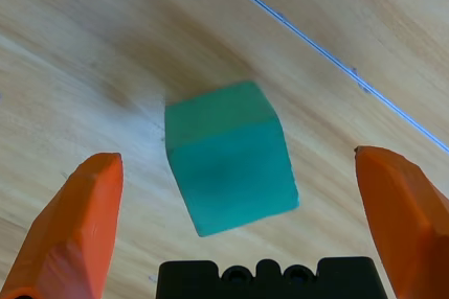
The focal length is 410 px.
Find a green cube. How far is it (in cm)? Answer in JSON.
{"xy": [229, 157], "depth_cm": 14.2}
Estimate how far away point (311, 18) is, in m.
0.165
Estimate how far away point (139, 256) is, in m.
0.209
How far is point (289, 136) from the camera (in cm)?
18.8
